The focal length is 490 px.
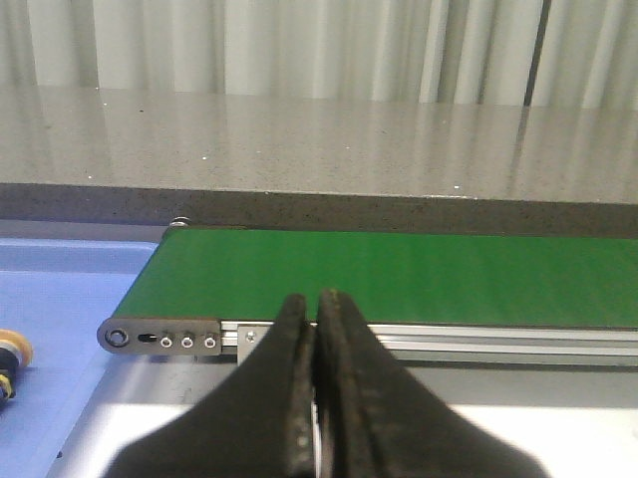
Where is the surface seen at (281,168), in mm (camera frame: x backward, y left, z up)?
(-585, 46, 58)

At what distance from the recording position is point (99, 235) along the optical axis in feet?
1.729

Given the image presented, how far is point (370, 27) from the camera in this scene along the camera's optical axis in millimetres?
1070

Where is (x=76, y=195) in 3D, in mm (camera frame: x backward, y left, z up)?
(-508, 251, 22)

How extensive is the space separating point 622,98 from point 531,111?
0.777 ft

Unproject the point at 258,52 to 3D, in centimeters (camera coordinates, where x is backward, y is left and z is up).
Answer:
(-107.9, 13.4, 36.2)

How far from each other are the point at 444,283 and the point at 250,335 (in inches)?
6.28

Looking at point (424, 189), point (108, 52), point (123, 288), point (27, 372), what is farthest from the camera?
point (108, 52)

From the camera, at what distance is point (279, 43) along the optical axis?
3.587 feet

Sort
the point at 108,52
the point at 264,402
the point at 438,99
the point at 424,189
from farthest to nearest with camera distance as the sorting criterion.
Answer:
the point at 438,99 > the point at 108,52 > the point at 424,189 > the point at 264,402

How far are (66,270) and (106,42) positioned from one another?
0.706 metres

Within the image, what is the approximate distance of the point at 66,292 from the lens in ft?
1.599

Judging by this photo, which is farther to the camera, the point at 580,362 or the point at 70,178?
the point at 70,178

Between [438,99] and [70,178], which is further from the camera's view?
[438,99]

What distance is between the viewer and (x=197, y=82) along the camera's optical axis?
3.612 ft

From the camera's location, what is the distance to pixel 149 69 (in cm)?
109.1

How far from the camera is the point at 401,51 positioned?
1104mm

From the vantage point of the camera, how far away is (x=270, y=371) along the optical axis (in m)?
0.077

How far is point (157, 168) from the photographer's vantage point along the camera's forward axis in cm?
56.4

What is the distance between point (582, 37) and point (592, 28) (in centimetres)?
2.5

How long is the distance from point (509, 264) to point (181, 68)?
87.9 centimetres

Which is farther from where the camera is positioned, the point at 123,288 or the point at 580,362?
the point at 123,288

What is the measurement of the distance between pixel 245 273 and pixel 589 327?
0.842ft
